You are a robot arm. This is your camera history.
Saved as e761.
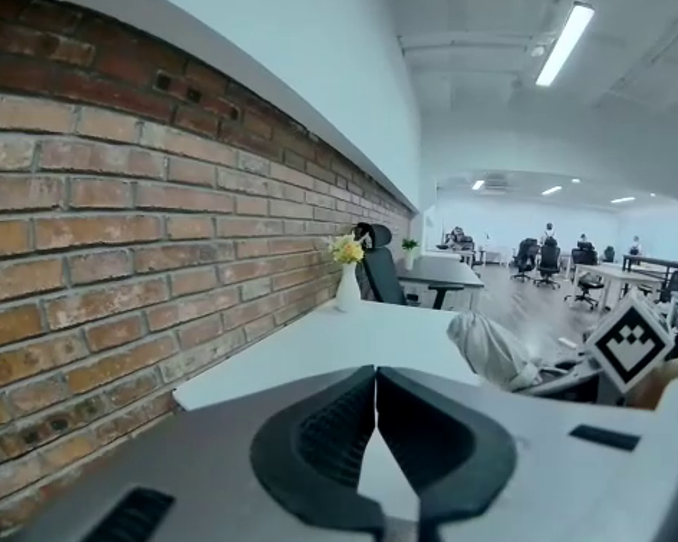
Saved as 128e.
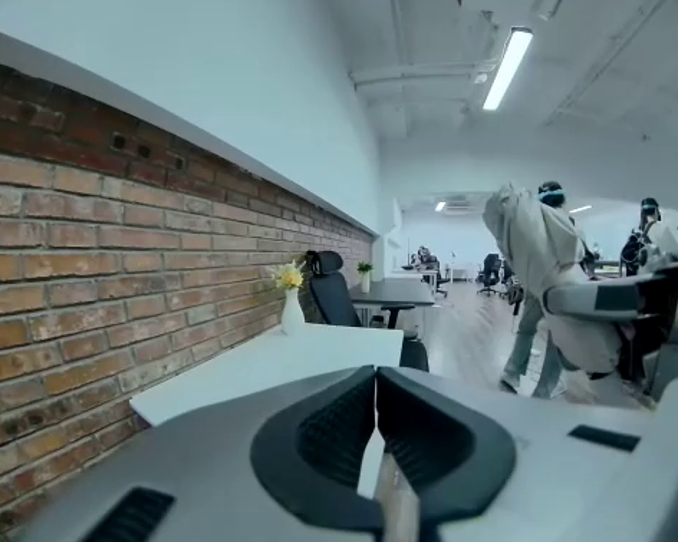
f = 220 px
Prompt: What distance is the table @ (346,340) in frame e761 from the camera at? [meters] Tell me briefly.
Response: 0.65 m, roughly.

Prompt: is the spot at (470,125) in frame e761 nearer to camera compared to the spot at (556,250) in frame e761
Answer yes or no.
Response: Yes.

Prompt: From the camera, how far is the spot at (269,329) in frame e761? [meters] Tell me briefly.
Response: Close to 0.68 m.

